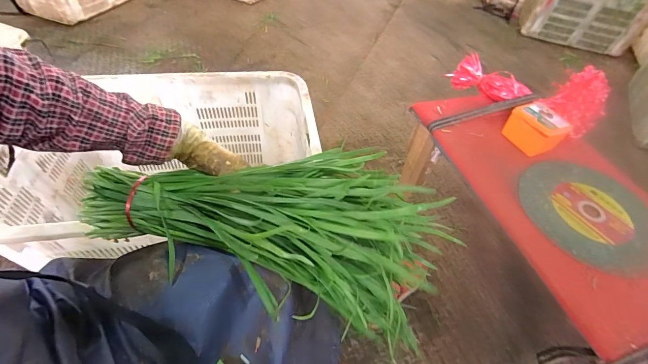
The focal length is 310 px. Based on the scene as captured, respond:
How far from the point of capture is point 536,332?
0.862m

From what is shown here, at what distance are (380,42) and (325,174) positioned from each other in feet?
5.448

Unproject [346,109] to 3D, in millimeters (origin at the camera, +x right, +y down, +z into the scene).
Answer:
(101, -325, 1406)

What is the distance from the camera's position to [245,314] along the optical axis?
0.431 metres

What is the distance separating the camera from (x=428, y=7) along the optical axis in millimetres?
2206

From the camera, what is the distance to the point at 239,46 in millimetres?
1685

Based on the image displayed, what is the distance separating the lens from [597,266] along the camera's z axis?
1.780 ft

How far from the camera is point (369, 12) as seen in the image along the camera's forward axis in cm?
209.1

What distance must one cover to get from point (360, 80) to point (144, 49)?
3.570 ft

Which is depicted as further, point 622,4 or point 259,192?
point 622,4

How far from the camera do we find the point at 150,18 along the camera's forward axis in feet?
6.084

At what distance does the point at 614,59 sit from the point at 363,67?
1786 mm

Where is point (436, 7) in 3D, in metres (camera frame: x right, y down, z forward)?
(0.808, -1.253, 2.243)

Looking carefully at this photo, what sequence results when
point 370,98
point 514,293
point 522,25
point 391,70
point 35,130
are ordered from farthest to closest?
point 522,25 > point 391,70 > point 370,98 > point 514,293 > point 35,130

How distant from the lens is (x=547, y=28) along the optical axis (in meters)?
2.064

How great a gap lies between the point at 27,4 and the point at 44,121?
6.550 ft

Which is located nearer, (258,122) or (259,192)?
(259,192)

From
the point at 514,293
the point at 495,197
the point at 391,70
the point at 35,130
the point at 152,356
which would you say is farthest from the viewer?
the point at 391,70

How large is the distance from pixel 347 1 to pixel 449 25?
0.726m

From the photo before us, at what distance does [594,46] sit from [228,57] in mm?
2308

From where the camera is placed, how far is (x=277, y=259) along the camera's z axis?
377 mm

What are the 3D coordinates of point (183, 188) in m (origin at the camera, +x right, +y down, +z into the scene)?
(-0.191, 0.009, 0.425)
